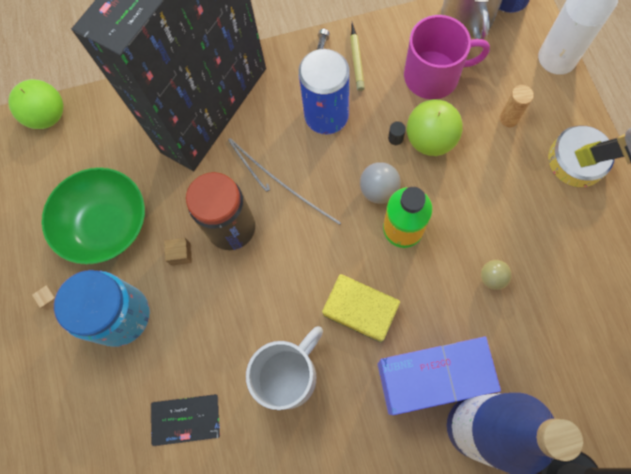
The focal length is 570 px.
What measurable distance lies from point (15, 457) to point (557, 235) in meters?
0.766

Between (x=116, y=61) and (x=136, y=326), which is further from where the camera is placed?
(x=136, y=326)

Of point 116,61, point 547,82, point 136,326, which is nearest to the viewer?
point 116,61

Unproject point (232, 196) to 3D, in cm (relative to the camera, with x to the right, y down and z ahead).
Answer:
(-9.8, -4.9, 68.5)

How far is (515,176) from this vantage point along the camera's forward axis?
0.810 meters

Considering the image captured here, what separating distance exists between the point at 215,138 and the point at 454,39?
14.90 inches

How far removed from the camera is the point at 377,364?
2.417ft

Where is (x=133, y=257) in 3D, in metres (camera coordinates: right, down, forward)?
(-0.250, 0.028, 0.802)

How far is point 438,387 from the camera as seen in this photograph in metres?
0.661

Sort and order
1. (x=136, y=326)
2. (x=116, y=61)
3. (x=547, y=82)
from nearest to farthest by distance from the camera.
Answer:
(x=116, y=61) < (x=136, y=326) < (x=547, y=82)

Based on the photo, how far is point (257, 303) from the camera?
0.775 m

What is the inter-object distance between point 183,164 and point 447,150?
1.230ft

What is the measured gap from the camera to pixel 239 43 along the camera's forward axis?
763 millimetres

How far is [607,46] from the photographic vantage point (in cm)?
187.4

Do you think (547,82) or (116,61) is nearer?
(116,61)

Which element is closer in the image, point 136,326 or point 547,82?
point 136,326

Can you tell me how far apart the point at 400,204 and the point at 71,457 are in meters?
0.516

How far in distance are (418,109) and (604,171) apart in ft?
0.895

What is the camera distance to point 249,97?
2.841 ft

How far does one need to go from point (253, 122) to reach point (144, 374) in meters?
0.385

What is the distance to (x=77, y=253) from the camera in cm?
78.8

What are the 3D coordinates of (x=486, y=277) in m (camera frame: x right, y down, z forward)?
(0.226, 0.054, 0.738)

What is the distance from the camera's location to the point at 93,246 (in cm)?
80.5
